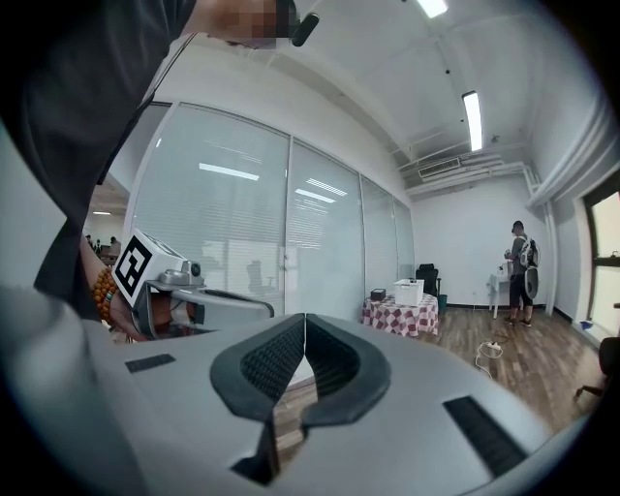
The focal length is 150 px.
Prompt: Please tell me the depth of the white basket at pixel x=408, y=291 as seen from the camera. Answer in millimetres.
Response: 1187

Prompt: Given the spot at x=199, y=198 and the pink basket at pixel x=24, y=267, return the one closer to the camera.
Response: Not in view

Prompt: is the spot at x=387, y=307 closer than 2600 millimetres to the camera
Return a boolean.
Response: True

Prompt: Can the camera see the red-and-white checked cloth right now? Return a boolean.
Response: True

